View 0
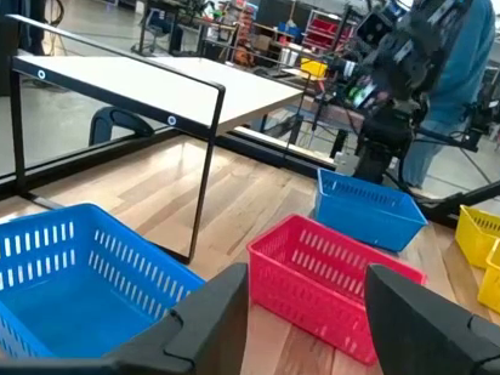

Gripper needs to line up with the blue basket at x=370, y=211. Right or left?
right
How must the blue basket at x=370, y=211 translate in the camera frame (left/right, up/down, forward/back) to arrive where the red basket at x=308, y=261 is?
3.5 in to the left, 2.2 in down and 3.5 in back
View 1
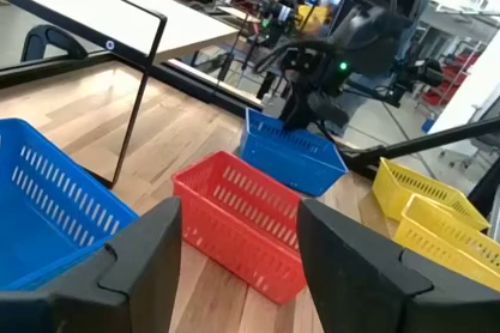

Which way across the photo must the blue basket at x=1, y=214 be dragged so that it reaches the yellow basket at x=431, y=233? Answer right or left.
right
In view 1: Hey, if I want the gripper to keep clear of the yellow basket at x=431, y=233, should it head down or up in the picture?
up
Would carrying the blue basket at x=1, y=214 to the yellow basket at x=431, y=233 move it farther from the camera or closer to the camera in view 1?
farther
